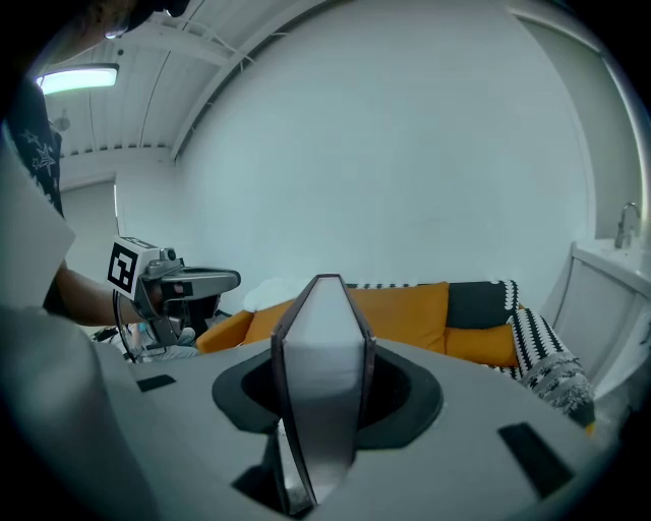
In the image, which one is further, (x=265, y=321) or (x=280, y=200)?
(x=280, y=200)

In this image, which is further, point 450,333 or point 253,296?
point 253,296

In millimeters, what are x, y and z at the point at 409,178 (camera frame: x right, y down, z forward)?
(359, -354, 577)

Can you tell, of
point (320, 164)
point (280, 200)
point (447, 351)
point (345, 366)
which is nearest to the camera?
point (345, 366)

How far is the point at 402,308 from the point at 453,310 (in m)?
0.24

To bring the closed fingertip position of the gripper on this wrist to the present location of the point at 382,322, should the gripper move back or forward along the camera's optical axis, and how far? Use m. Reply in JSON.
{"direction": "forward", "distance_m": 0.473}

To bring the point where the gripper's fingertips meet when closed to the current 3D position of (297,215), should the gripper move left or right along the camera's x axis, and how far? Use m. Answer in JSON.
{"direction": "left", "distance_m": 0.168}

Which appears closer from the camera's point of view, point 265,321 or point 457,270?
point 457,270

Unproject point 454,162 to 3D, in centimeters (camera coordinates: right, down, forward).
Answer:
(53.0, -40.6, 46.6)

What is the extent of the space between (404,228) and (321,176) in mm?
495

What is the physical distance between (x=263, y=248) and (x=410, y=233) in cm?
97.4

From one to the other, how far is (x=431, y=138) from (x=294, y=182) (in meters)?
0.74

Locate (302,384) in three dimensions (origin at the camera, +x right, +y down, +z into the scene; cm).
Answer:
(-1.3, 6.8, 7.0)

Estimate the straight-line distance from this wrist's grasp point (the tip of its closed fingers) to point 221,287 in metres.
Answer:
0.16

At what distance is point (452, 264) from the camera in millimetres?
583

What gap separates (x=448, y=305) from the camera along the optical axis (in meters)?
0.52

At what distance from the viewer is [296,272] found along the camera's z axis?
1.02 m

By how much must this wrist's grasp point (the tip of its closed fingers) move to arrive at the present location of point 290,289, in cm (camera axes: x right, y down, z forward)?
(-21.2, 12.6, 79.6)

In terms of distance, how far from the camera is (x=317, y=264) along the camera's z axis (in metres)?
0.92

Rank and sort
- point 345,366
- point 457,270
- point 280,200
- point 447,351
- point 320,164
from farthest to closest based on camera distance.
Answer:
1. point 280,200
2. point 320,164
3. point 457,270
4. point 447,351
5. point 345,366

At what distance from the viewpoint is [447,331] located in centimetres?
52.3

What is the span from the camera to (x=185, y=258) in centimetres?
197.7

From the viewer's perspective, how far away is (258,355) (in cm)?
6.9

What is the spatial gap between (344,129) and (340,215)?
44.4cm

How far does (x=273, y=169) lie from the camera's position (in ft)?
2.90

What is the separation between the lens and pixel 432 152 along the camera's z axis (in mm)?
495

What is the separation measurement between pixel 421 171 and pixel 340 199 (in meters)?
0.40
